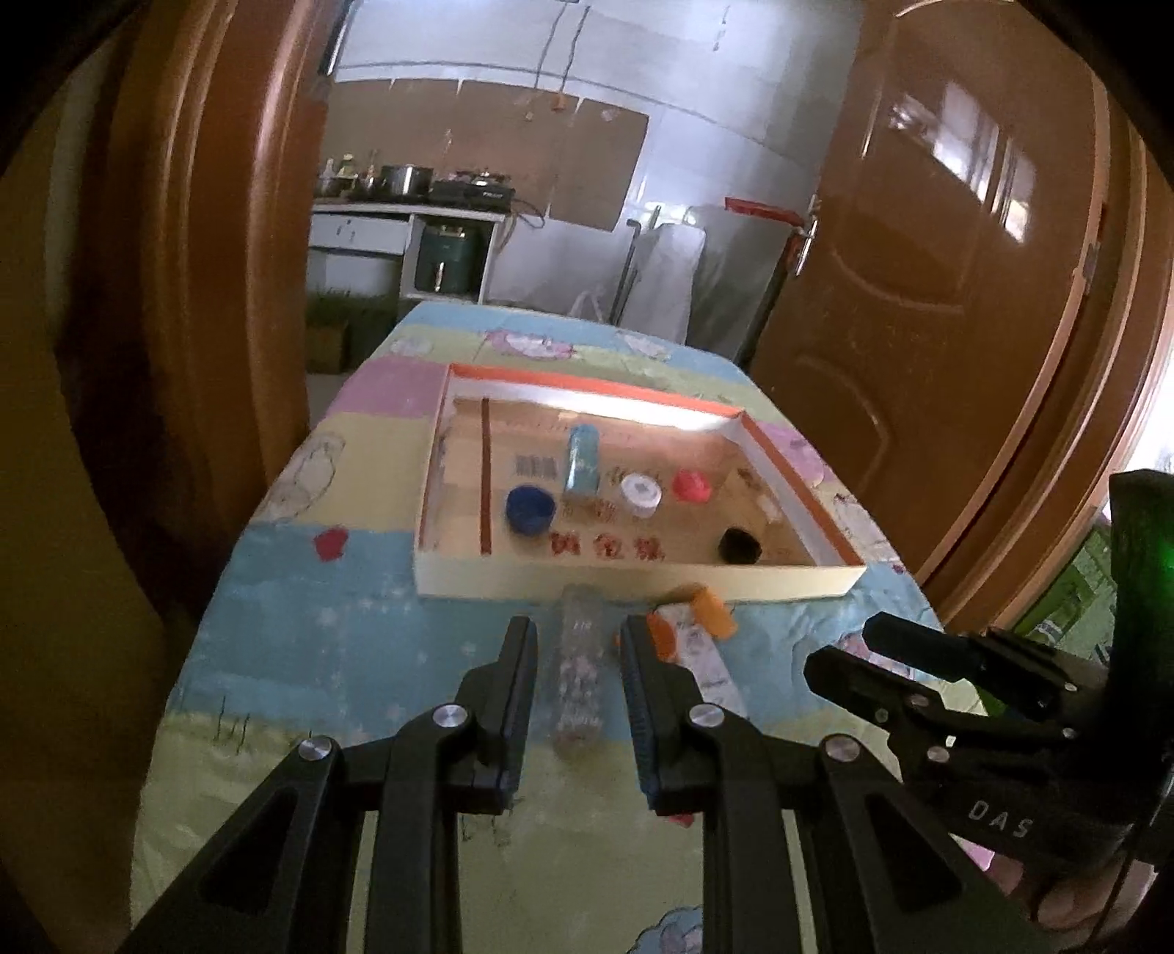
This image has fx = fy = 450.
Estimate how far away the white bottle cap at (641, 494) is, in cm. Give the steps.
Real span ≈ 3.1 cm
Edge pixels: (624, 477), (656, 509)
Span in pixels = √((656 - 624)² + (509 - 477)²) = 45 px
Distance = focal length × real span / span in pixels = 450 × 3.1 / 45 = 31.0 cm
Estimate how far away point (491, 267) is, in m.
1.598
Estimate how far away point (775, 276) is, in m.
1.115
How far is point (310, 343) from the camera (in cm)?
155.4
